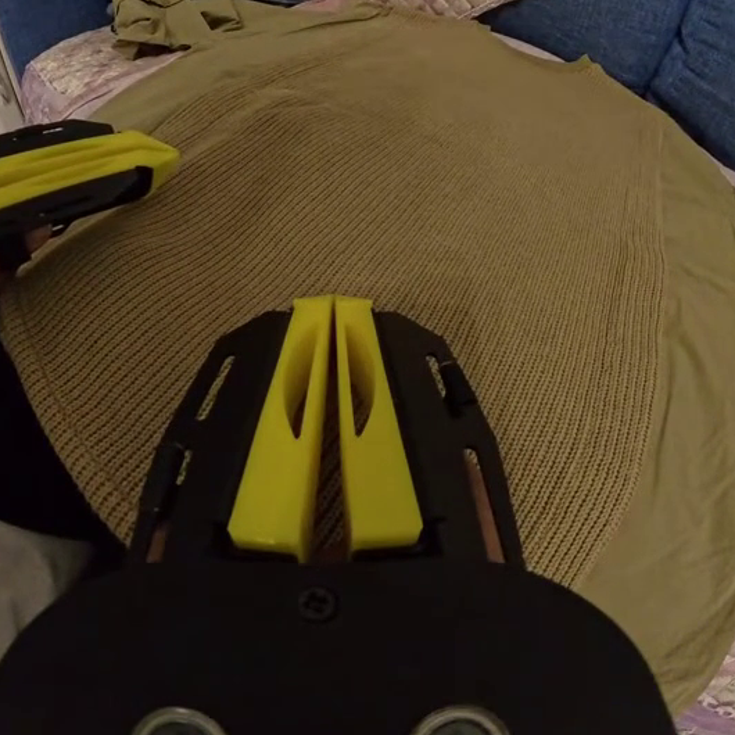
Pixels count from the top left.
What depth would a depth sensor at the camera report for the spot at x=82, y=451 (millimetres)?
262 millimetres
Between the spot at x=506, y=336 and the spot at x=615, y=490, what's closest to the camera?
The spot at x=615, y=490
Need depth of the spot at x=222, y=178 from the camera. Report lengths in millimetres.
446 millimetres
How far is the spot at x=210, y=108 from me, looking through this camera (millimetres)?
520 millimetres
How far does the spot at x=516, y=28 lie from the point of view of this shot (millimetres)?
839 millimetres
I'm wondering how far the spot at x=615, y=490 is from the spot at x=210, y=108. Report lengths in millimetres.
747 millimetres
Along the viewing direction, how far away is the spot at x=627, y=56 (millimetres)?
737 millimetres
